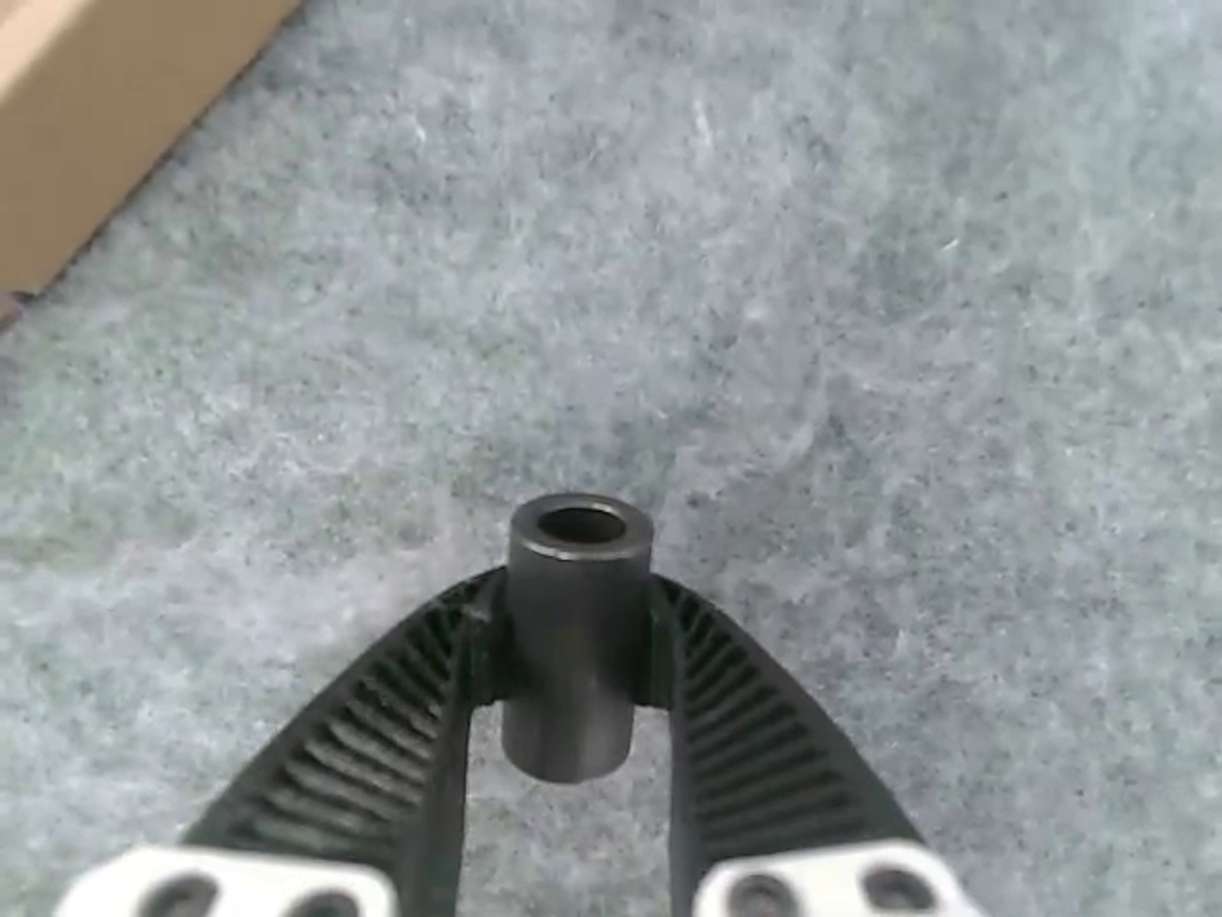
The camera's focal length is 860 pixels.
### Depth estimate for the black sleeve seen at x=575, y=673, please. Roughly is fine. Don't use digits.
eleven centimetres

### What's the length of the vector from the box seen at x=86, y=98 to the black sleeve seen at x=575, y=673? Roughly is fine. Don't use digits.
ten centimetres

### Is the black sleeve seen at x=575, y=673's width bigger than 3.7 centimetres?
no

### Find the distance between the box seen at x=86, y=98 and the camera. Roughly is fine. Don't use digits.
eleven centimetres

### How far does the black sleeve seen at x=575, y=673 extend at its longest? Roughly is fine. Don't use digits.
four centimetres

